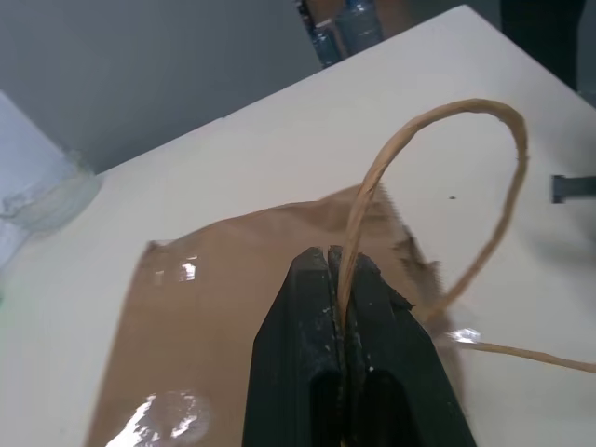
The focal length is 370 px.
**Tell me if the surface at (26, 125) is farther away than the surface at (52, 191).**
Yes.

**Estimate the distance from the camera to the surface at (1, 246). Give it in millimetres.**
617 mm.

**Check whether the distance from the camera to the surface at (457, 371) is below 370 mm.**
Yes.

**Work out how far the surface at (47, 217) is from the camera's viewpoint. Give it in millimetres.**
605 mm.

